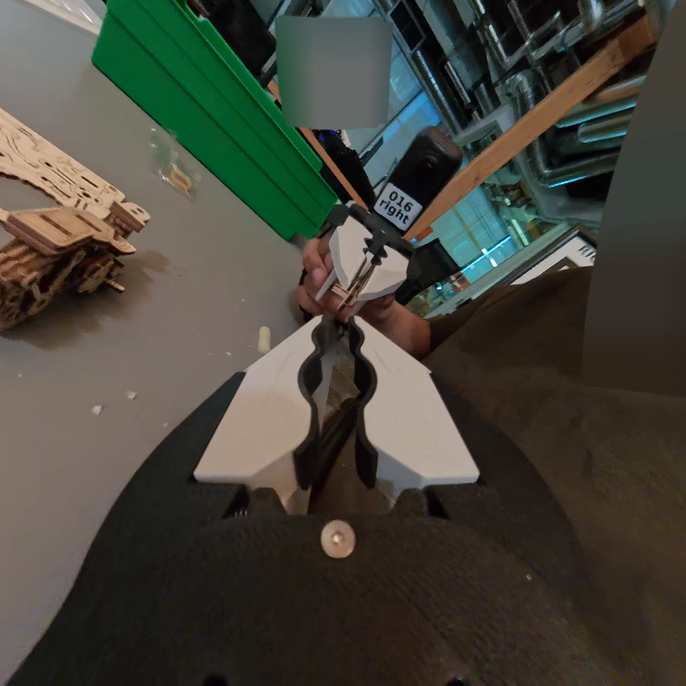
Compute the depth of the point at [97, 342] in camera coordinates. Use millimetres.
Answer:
140mm
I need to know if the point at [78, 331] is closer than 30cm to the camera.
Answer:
yep
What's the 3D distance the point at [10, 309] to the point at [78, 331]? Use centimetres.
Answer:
3.1cm
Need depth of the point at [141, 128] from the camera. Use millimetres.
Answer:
295mm
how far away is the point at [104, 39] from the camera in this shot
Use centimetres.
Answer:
28.1cm
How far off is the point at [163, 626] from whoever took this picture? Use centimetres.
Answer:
4.1cm
